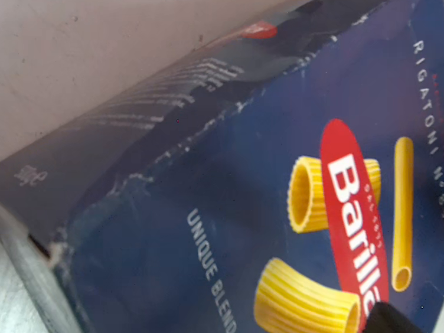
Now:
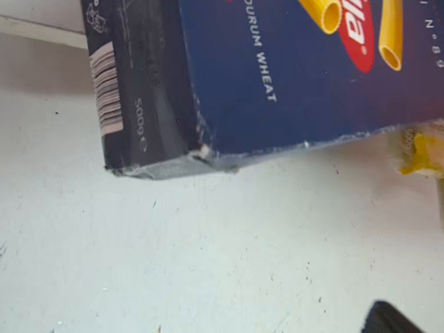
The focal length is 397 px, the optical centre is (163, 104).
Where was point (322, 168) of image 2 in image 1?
hidden
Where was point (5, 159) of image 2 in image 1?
out of view
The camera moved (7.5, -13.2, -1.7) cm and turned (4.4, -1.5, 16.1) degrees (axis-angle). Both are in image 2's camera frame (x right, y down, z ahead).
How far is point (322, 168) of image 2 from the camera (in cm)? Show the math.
Same point in image 1: hidden, so can't triangulate
Estimated depth ≈ 34.7 cm
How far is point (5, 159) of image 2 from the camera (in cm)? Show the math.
Same point in image 1: out of view, so can't triangulate
Estimated depth ≈ 21.4 cm
